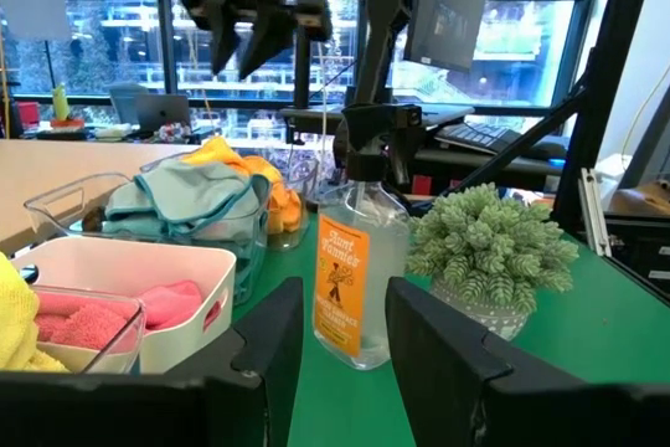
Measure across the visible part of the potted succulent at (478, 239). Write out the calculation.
Actual size ≈ 12.2 cm
Opposite edges: (442, 197), (535, 305)
Size in the image = √((535 − 442)² + (305 − 197)²) = 143 px
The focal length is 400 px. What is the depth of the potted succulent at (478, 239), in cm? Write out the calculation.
Distance from the camera = focal length × actual size / size in the image = 400 × 12.2 / 143 = 34.1 cm
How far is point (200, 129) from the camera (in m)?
2.319
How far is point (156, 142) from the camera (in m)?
1.939
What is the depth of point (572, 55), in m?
2.979
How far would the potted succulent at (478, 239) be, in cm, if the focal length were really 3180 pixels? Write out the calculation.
Distance from the camera = focal length × actual size / size in the image = 3180 × 12.2 / 143 = 271.3 cm
